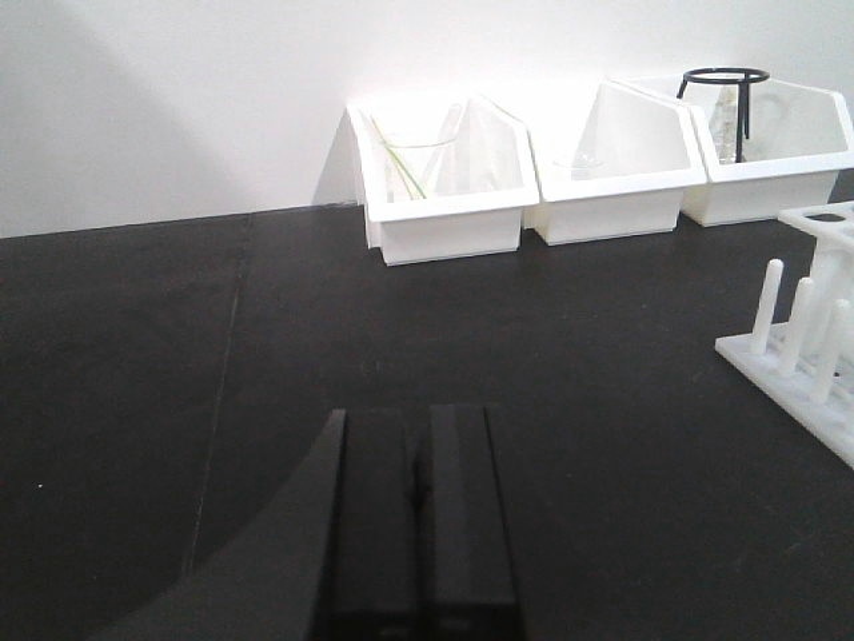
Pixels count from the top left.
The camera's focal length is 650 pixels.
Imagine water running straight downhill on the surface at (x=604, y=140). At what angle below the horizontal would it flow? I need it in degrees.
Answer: 83 degrees.
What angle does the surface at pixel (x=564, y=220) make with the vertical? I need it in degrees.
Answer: 12 degrees.
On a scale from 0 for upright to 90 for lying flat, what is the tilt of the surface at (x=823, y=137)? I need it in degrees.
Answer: 7 degrees.
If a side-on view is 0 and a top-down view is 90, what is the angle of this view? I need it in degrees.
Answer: 30 degrees.
